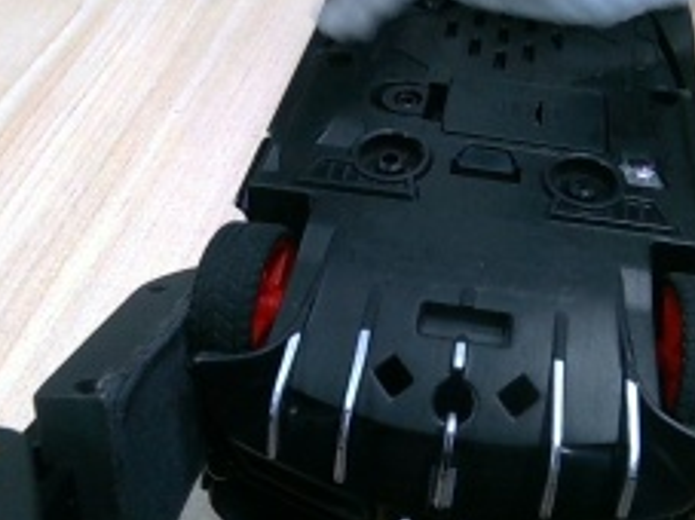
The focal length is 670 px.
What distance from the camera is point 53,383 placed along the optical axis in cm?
6.4

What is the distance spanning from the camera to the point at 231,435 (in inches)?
3.01

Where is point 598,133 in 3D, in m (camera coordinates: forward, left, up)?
(0.091, -0.035, 0.018)

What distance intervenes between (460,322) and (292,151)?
36 mm

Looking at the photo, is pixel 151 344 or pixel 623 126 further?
pixel 623 126

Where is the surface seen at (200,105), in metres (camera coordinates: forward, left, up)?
(0.159, 0.034, 0.036)

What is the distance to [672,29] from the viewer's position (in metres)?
0.106

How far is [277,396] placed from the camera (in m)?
0.070

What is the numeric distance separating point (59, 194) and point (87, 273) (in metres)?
0.023

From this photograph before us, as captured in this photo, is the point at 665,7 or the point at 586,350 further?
the point at 665,7

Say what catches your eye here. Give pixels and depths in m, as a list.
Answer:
- upturned toy car (476,276): 0.076 m

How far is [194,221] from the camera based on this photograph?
14.1 centimetres

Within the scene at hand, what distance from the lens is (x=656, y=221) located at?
3.12 inches

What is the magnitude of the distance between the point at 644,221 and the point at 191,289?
2.20 inches

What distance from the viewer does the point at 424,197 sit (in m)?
0.085

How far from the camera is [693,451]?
2.56 inches

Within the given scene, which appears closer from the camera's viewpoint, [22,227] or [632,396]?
[632,396]

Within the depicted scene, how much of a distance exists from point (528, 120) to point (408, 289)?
0.035m
